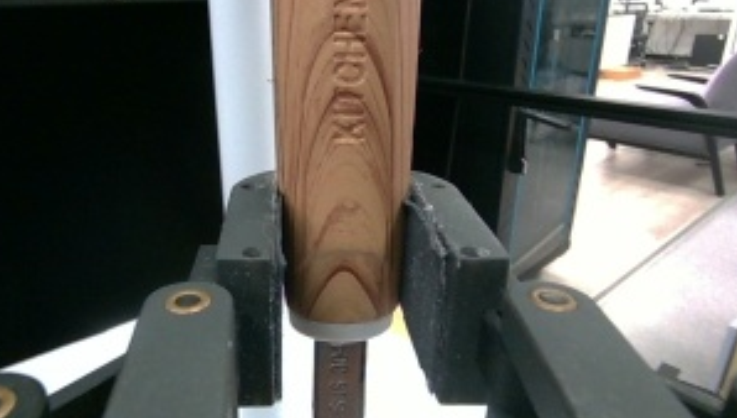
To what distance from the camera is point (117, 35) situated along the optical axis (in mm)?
1081

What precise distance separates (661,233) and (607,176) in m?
0.781

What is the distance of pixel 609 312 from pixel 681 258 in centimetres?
59.9

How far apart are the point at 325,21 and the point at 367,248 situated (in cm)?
3.9

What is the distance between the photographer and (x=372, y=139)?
91 mm

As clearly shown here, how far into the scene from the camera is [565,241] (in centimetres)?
228.4

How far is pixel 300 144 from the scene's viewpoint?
9.1cm

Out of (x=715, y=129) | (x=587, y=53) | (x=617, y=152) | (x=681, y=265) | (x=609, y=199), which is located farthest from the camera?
(x=617, y=152)

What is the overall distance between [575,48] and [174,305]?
189.3cm

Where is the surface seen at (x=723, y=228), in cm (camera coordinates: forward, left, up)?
(254.6, -155.1, -8.6)

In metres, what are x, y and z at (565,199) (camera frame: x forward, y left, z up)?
(2.149, -0.743, 0.039)

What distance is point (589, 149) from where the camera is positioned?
3753 millimetres

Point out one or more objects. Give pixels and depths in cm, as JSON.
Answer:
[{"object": "wooden handle", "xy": [347, 115], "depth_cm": 8.9}]

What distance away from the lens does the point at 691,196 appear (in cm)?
293.8

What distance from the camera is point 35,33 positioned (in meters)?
0.967

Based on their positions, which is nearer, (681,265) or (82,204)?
(82,204)

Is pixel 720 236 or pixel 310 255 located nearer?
pixel 310 255

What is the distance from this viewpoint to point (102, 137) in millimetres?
1117
